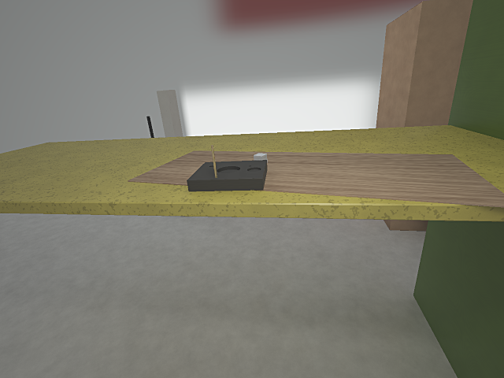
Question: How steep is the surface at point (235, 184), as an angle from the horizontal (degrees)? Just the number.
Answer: 90

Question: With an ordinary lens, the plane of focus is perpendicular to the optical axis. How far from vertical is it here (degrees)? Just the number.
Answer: 22

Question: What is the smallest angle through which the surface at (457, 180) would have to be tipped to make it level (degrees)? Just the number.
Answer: 0

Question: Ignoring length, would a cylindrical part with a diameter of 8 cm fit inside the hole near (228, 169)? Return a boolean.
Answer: false

